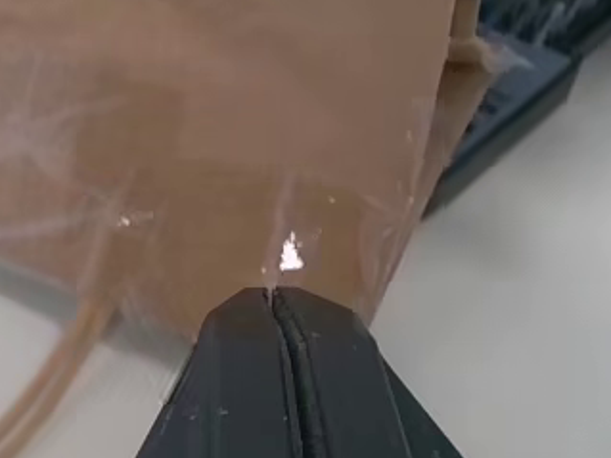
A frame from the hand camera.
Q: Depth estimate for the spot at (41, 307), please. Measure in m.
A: 0.181 metres from the camera.
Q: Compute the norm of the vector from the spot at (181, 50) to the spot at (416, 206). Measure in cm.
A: Around 5.7 centimetres.
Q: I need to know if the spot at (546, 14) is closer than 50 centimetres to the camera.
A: Yes.
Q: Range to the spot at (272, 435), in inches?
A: Roughly 2.5 inches.
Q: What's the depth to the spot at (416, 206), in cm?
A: Roughly 14.6 centimetres from the viewpoint.
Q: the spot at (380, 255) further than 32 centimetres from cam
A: No.
